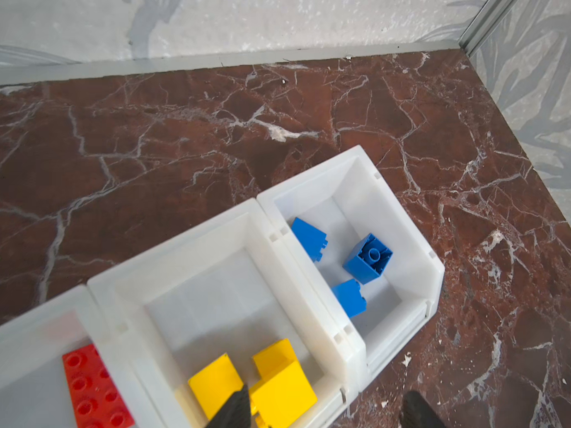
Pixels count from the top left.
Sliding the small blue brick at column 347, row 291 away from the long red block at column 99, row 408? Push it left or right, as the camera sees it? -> right
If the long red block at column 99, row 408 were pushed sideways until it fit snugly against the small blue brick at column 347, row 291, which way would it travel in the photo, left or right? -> right
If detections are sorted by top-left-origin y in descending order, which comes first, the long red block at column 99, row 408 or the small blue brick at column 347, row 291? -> the long red block
